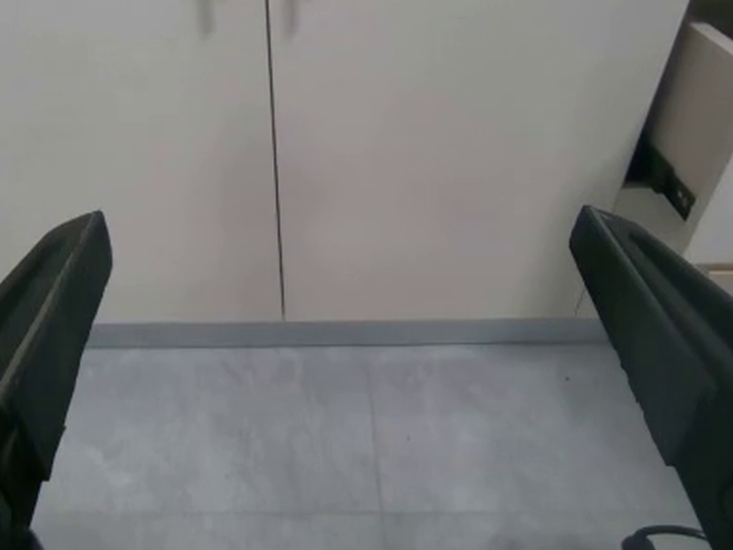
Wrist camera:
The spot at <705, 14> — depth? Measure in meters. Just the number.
0.653
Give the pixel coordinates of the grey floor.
<320, 442>
